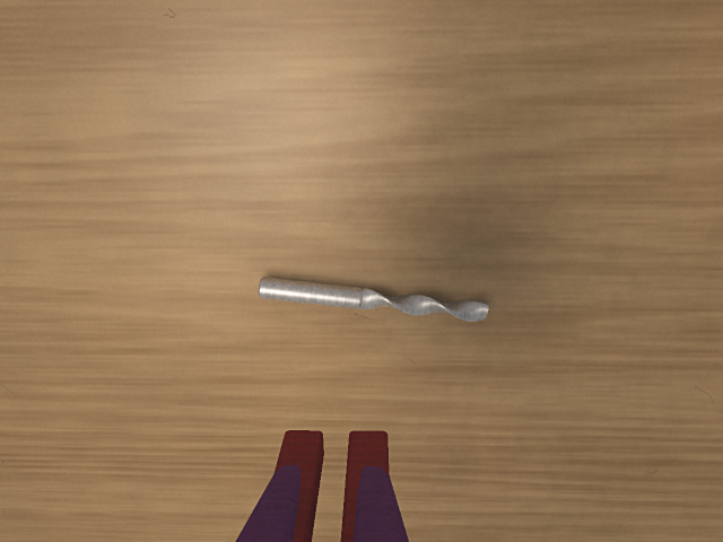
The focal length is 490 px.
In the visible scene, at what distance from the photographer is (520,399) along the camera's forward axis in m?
0.241

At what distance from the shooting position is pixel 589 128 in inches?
7.54

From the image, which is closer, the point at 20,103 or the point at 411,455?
the point at 20,103

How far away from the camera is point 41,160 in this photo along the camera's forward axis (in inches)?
7.97

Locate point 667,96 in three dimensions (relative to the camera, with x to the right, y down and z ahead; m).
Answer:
(0.117, -0.067, 0.186)

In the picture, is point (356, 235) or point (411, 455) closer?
point (356, 235)

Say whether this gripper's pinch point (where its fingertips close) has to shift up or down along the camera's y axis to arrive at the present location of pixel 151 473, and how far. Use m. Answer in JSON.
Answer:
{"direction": "down", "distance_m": 0.068}

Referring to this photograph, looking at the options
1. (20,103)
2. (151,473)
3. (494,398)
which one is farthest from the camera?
(151,473)

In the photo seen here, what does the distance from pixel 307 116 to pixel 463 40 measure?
0.065 m

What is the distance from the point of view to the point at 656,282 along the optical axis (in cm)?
21.5

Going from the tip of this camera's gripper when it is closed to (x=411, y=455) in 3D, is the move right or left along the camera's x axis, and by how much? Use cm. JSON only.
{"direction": "right", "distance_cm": 3.3}

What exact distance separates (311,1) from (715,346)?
0.232m

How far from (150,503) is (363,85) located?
0.250m

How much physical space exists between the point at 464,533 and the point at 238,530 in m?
0.129

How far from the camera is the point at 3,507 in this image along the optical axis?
0.913 ft

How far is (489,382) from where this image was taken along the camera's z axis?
9.34 inches

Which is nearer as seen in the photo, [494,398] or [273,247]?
[273,247]

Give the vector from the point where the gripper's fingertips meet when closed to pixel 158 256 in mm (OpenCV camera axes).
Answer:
(-84, -49, 96)

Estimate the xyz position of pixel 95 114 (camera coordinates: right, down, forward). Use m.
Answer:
(-0.106, -0.063, 0.195)

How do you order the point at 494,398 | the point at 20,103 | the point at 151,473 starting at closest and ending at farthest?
1. the point at 20,103
2. the point at 494,398
3. the point at 151,473

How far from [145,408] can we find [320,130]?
6.57 inches

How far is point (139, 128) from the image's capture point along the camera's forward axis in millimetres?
196

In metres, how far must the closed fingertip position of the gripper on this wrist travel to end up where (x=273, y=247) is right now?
0.112

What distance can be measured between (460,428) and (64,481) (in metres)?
0.219

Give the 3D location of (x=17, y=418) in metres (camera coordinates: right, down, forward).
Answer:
(-0.179, 0.077, 0.254)

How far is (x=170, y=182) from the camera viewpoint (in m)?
0.204

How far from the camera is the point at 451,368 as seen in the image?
0.235 m
